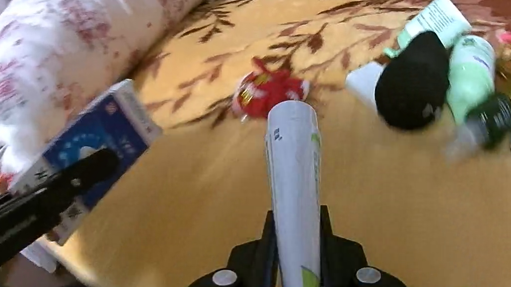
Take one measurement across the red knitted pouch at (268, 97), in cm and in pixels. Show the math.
Physical span ~ 5.4 cm
Edge pixels: (258, 118), (283, 69)
Span in pixels = sqrt((283 - 258)**2 + (118 - 69)**2) = 55 px
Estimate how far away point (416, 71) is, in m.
0.211
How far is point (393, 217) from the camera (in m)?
0.161
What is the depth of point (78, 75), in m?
0.335
